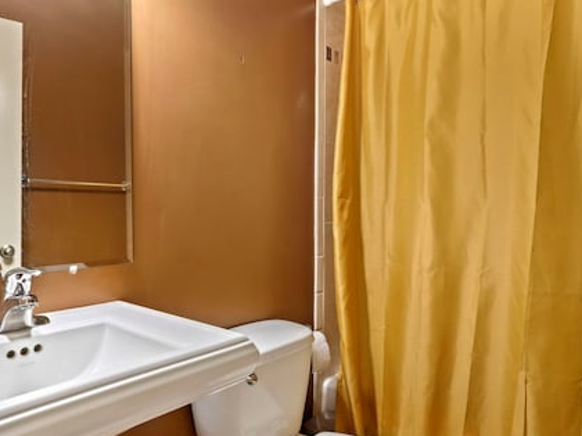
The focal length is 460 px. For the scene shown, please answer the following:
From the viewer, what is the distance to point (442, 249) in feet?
4.91

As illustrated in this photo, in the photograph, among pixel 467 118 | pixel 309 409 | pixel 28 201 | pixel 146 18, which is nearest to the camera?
pixel 28 201

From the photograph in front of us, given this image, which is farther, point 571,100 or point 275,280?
point 275,280

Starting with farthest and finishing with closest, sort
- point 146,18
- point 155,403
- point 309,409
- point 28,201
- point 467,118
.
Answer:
1. point 309,409
2. point 467,118
3. point 146,18
4. point 28,201
5. point 155,403

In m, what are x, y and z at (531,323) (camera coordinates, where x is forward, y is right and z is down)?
(1.34, 0.66, 0.29)

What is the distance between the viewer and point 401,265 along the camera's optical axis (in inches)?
62.2

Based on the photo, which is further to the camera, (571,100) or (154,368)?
(571,100)

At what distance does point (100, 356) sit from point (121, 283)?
227 mm

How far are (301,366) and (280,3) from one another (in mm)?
1203

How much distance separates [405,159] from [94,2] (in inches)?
41.1

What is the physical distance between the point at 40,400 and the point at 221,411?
2.49 feet

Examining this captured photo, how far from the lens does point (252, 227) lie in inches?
59.4

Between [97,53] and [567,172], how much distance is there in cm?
128

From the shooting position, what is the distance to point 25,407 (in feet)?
1.81

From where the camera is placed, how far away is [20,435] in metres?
0.54

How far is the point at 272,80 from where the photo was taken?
1.55 meters

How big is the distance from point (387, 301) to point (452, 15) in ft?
3.09

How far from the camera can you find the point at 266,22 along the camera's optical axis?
152cm

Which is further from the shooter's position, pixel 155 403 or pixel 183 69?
pixel 183 69

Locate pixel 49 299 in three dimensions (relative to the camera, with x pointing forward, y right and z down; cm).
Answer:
(101, -55, 18)

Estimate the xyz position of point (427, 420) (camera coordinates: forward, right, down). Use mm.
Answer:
(1513, 428, 640)

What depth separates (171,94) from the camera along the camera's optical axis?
1.24 metres

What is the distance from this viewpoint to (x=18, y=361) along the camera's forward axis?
0.85m
